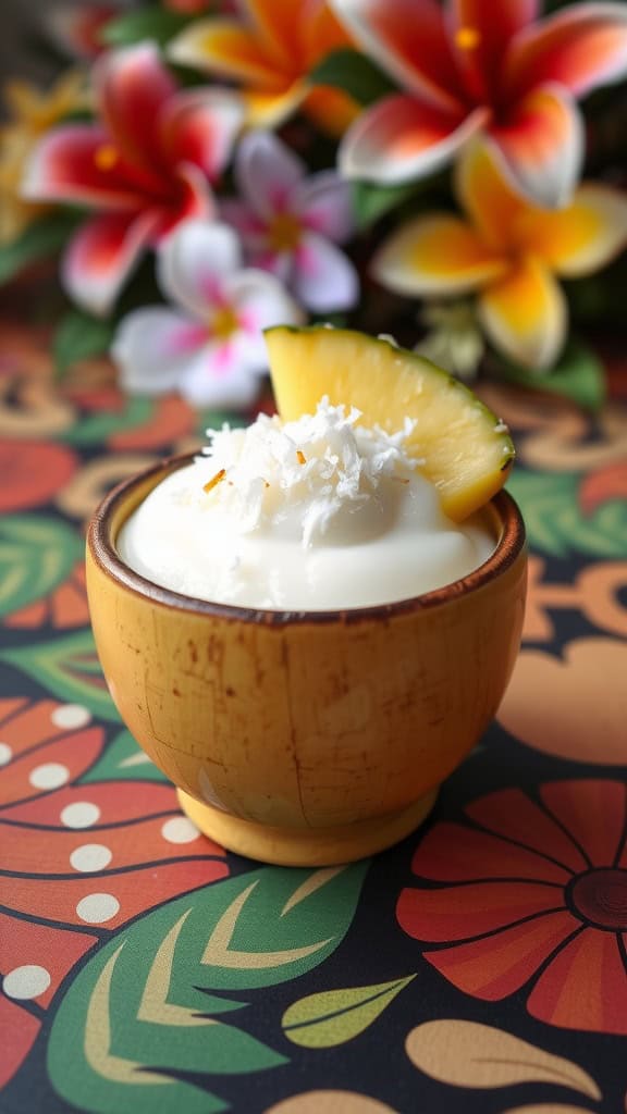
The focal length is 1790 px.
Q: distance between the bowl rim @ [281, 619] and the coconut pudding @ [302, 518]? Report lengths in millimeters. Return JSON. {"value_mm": 37}
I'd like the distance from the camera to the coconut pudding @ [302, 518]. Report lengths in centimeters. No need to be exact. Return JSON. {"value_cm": 43}
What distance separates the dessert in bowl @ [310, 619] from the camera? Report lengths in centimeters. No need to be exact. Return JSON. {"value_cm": 40}
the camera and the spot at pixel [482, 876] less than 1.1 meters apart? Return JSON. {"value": true}
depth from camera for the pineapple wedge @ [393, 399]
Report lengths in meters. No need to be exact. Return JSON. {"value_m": 0.46}
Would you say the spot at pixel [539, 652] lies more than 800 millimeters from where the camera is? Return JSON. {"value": false}
